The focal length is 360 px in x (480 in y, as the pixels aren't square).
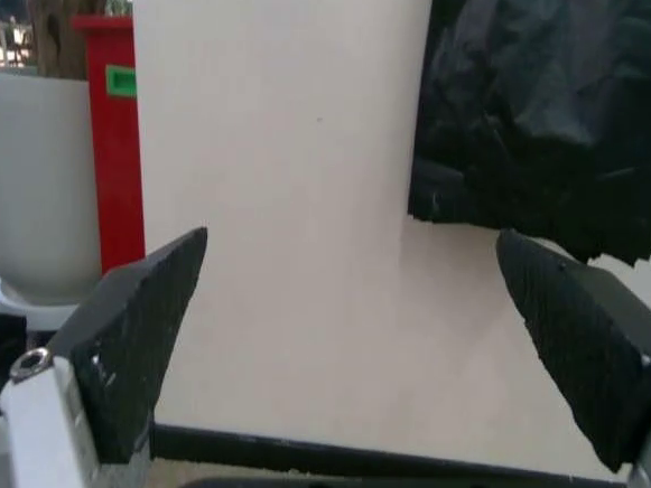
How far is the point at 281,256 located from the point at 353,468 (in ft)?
1.092

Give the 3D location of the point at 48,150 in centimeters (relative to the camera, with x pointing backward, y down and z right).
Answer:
(-73.4, -14.4, -56.8)

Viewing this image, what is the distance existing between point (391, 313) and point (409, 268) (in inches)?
2.64

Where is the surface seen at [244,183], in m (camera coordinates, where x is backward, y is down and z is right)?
(-0.560, -0.071, -0.124)

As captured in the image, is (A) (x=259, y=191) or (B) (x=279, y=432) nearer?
(A) (x=259, y=191)

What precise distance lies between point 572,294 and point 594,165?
1.331 feet

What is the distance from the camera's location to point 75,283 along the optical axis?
83.6 cm

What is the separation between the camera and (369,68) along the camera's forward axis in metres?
0.513

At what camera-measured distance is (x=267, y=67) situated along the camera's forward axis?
0.518m

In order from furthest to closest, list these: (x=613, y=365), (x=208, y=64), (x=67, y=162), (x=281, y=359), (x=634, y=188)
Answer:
1. (x=67, y=162)
2. (x=281, y=359)
3. (x=208, y=64)
4. (x=634, y=188)
5. (x=613, y=365)

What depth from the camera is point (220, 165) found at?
0.554 meters

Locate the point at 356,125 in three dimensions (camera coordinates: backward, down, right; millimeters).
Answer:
(-532, -130, 47)

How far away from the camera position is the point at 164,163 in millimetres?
558

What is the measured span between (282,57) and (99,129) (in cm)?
41.9

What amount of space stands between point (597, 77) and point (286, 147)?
0.390 meters

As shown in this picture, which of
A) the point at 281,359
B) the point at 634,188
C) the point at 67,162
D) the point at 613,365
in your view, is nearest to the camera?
the point at 613,365

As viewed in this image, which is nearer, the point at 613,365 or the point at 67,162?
the point at 613,365

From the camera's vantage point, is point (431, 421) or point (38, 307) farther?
point (38, 307)

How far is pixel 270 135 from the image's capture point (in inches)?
21.31

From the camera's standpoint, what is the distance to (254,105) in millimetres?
531

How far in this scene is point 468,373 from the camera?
0.625 m

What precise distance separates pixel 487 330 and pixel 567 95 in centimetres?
30.3

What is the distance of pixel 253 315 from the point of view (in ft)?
2.020
